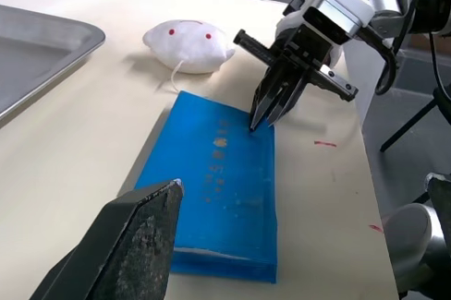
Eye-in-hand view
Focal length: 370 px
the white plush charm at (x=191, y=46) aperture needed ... 5 centimeters.
